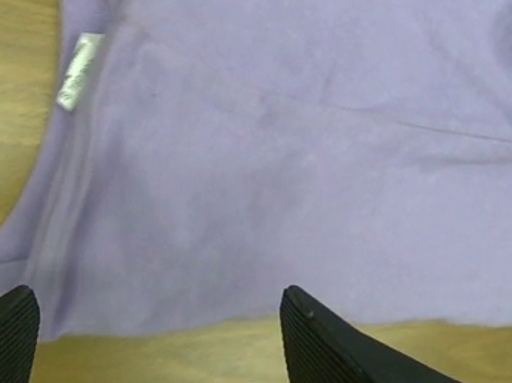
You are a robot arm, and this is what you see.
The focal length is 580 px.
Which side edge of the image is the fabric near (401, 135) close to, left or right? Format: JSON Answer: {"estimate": "right"}
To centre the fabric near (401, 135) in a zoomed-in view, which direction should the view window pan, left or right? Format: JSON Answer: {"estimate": "right"}
